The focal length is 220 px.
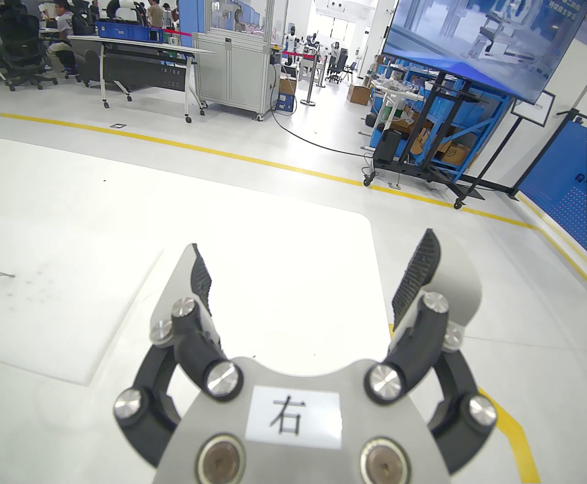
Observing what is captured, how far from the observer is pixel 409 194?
2089 mm

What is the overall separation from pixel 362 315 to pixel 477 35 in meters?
2.27

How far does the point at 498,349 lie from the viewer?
3.391ft

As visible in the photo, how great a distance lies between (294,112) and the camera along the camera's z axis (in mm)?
3476

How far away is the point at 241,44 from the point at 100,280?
9.998 feet

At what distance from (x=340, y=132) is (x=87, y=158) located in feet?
10.29

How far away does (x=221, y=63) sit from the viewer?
2495mm

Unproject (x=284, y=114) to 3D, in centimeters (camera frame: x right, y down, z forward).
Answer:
(-16.0, -172.4, 328.9)

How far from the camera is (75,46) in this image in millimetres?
2342

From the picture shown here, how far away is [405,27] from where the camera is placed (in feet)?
4.82

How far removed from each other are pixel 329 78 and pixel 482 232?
237.00 inches

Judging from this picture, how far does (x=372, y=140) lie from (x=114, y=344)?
3.19 meters

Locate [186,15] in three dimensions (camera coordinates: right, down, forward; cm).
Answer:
(-216.2, -424.8, 404.8)

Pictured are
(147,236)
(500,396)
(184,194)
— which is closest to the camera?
(147,236)

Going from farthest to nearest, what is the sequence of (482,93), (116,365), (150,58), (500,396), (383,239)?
(150,58), (482,93), (383,239), (500,396), (116,365)

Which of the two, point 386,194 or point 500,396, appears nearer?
point 500,396

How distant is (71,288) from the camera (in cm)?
26.8

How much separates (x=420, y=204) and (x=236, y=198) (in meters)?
1.99

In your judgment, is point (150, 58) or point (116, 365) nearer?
point (116, 365)

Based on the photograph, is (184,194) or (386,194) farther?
(386,194)

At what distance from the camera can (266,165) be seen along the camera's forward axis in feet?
6.58

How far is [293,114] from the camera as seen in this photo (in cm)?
338.7

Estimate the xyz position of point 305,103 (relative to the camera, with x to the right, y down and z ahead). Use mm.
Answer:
(201, -2313, 4019)
